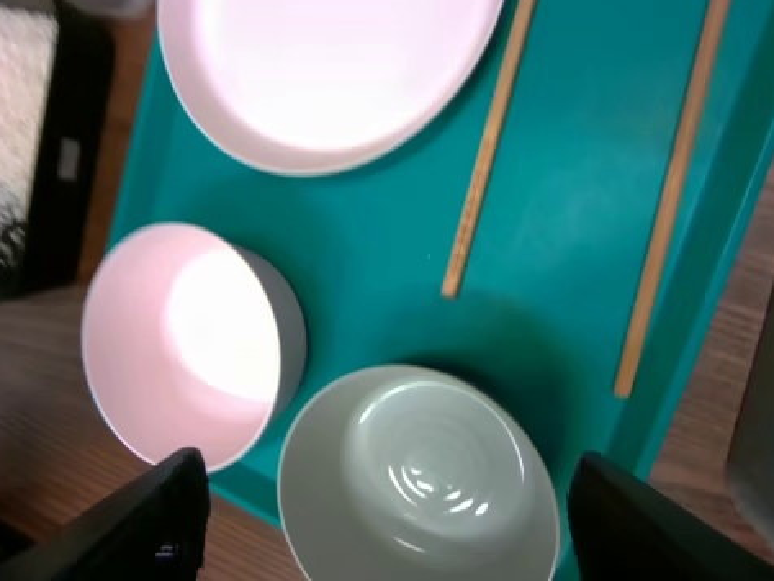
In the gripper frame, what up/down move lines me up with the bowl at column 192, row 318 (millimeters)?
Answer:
72 mm down
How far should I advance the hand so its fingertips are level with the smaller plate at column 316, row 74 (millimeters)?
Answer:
218 mm
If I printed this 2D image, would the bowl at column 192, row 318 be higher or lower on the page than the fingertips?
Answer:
higher
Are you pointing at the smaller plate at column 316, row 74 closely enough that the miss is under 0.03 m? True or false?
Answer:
false
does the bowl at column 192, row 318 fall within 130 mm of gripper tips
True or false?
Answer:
false
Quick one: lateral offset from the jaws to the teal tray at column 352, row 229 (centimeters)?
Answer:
1.8 cm to the left
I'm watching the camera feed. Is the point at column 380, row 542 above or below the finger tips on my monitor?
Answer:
below
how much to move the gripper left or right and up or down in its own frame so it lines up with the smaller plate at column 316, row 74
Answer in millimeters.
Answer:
37 mm to the left / 56 mm up
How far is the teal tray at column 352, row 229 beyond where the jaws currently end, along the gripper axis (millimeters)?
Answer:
184 mm
